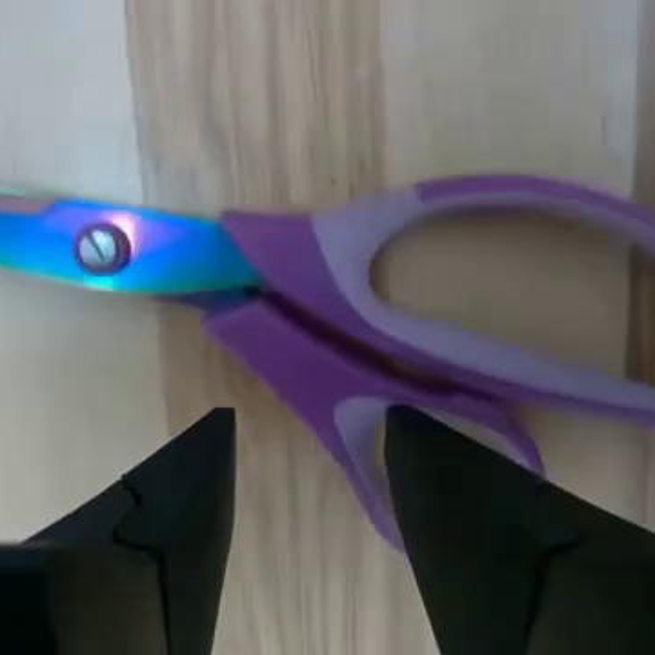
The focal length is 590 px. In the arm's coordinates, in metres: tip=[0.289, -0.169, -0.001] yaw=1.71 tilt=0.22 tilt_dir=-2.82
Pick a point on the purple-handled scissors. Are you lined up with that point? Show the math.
Purple-handled scissors: pixel (277, 293)
Spot straight below the gripper: (317, 436)
Gap right in the picture ≈ -0.007 m
Gap up in the picture ≈ 0.027 m
Picture right, in the arm's axes = (cos(yaw), sin(yaw)) = (cos(1.71), sin(1.71)) = (-0.139, 0.990)
Picture up, in the arm's axes = (-sin(yaw), cos(yaw)) = (-0.990, -0.139)
Move = gap right × picture right + gap up × picture up = -0.007 × (-0.139, 0.990) + 0.027 × (-0.990, -0.139) = (-0.026, -0.011) m
Target = tip + move = (0.289, -0.169) + (-0.026, -0.011) = (0.263, -0.180) m
Distance to move = √((-0.026)² + (-0.011)²) = 0.028 m
Lined up (within 0.02 m)? 0.028 ≥ 0.02, so no
